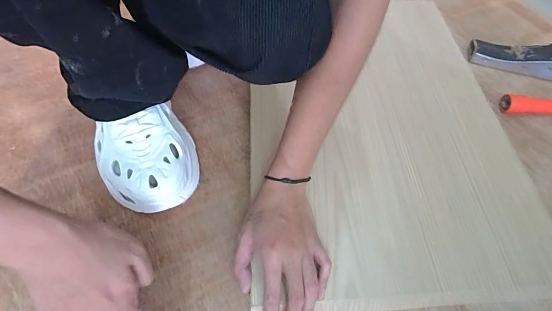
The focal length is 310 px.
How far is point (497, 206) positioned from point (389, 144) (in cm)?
15.4

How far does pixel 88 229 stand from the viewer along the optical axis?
0.29 m

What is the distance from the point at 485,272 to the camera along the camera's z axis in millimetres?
359

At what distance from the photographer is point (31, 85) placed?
49.9cm

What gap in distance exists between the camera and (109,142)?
39.8 centimetres

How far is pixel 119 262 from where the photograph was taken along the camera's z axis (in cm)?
29.3

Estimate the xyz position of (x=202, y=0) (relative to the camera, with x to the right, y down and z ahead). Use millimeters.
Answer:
(-51, -109, 219)

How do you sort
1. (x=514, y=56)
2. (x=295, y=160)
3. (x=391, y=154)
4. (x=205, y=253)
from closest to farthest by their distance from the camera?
(x=295, y=160)
(x=205, y=253)
(x=391, y=154)
(x=514, y=56)

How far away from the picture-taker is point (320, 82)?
0.903 feet

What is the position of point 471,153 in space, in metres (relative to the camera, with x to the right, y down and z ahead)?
(0.278, -0.003, 0.433)

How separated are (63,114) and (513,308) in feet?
2.09

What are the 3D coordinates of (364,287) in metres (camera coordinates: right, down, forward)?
(0.098, 0.144, 0.347)

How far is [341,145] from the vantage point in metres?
0.44

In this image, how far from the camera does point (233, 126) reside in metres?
0.48

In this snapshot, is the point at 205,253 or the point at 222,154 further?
the point at 222,154

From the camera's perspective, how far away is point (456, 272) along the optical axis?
357 mm

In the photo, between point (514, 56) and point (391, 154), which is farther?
point (514, 56)

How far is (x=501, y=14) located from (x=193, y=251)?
76.7 centimetres

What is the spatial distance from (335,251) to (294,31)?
252 mm

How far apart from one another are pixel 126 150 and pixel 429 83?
1.527 ft

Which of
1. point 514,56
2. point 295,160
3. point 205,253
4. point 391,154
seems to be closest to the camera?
point 295,160

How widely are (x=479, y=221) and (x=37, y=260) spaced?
0.46 metres

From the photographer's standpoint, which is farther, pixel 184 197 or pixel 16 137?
pixel 16 137
